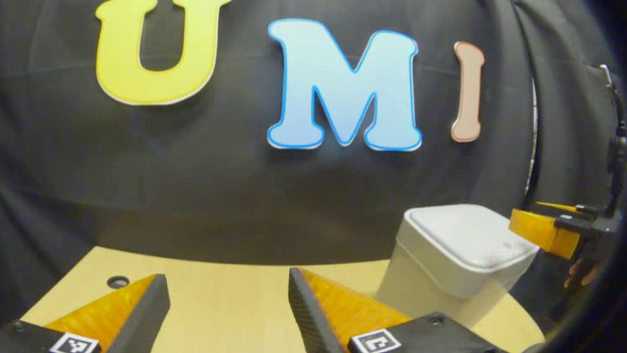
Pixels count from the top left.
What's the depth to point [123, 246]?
58.1cm
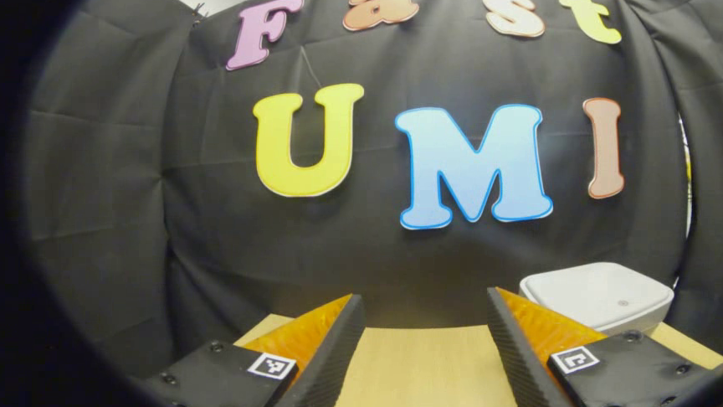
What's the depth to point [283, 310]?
77.8cm
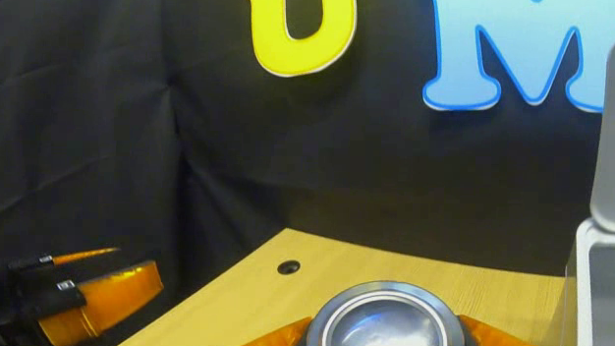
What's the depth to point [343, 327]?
11.3cm
